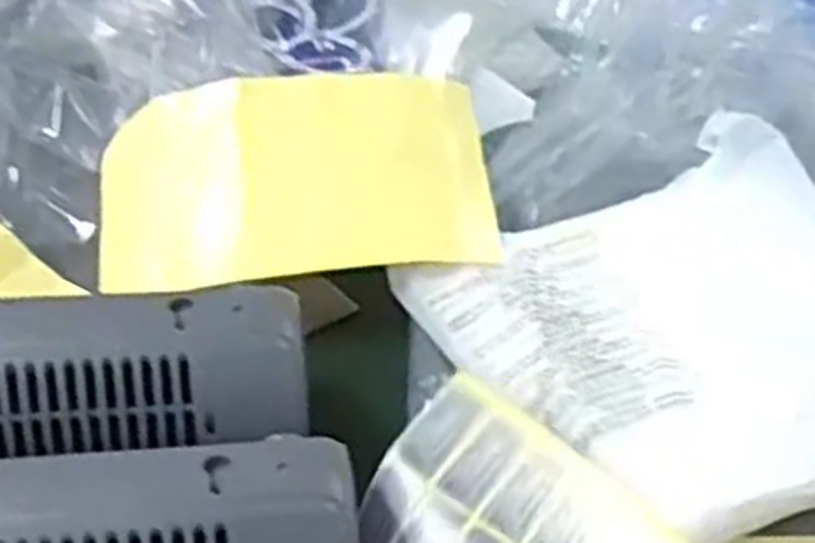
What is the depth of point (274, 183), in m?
0.573
